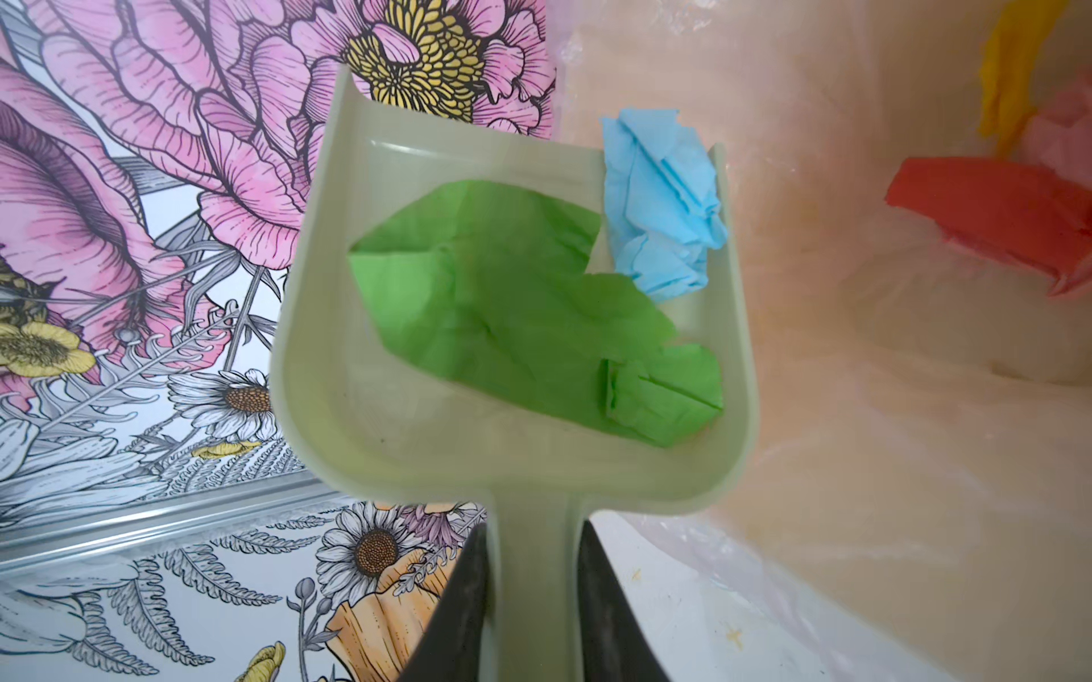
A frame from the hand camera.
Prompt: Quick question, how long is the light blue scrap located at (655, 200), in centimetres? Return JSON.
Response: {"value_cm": 6}

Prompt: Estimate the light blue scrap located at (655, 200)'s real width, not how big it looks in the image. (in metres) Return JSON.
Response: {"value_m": 0.04}

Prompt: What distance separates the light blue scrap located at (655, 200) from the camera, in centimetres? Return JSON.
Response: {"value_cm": 13}

